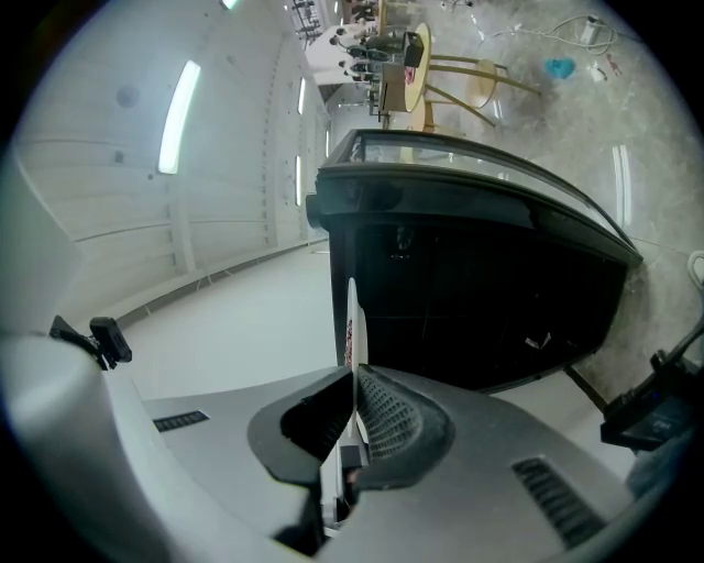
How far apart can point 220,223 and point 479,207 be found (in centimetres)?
291.5

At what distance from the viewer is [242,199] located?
234.8 centimetres

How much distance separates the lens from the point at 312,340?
80.6 centimetres

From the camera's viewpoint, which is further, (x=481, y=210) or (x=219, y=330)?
(x=219, y=330)

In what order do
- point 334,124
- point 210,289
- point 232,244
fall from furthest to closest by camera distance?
point 334,124, point 232,244, point 210,289

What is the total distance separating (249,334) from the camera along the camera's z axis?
84.4 cm

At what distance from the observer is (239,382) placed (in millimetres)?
536

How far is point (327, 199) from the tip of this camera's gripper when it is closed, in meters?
0.14

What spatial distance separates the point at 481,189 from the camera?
0.434 ft

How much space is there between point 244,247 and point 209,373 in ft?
8.26

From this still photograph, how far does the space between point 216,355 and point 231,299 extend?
781 millimetres

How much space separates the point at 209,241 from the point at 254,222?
99.6cm

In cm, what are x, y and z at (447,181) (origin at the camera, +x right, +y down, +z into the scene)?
(8.8, -9.2, 13.3)

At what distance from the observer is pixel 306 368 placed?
2.075ft

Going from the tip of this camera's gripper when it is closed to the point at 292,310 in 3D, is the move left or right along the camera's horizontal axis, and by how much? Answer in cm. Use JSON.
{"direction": "left", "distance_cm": 42.2}

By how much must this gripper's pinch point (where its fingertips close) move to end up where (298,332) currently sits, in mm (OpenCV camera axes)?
(-298, 242, 760)

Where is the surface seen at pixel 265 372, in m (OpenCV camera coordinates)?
(-0.375, 0.395, 0.603)

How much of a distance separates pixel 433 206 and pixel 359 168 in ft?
0.28

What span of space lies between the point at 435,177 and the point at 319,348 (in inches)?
31.03

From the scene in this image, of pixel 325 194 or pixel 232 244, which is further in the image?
pixel 232 244

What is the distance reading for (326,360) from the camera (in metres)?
0.68

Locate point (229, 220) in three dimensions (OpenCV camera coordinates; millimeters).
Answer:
(-1939, -913, 2157)

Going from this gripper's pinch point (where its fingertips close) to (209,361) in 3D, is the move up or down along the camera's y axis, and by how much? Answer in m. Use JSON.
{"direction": "down", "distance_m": 0.352}

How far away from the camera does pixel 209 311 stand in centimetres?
108.6

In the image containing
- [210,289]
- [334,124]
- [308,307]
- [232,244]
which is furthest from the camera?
[334,124]

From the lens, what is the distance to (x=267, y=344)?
0.77 meters

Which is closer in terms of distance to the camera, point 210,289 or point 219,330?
point 219,330
